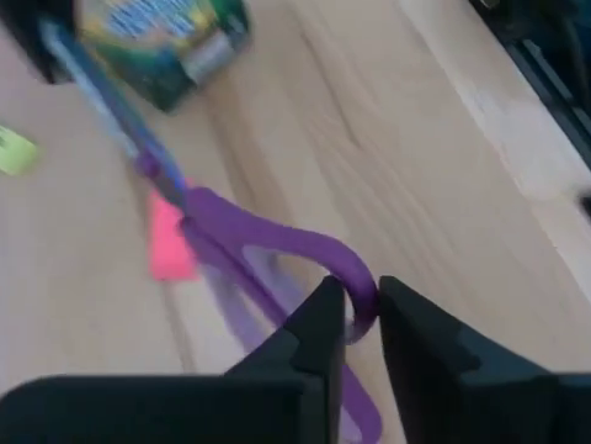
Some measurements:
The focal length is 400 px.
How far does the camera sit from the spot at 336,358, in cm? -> The depth is 8 cm.
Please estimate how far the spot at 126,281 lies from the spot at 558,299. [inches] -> Best guess: 8 in.
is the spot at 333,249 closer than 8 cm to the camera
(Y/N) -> N
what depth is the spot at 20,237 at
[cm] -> Depth: 20 cm.
